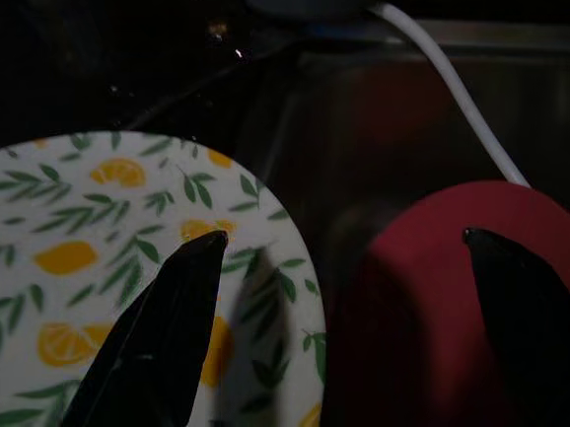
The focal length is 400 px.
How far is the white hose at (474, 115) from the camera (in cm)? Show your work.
Actual size ≈ 17.3 cm
Endpoints: (385, 4), (526, 179)
Size in pixels = √((526 − 385)² + (179 − 4)²) = 225 px
Depth = focal length × actual size / size in pixels = 400 × 17.3 / 225 = 30.8 cm
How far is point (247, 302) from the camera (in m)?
0.128
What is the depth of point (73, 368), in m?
0.115
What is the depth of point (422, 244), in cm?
32.1
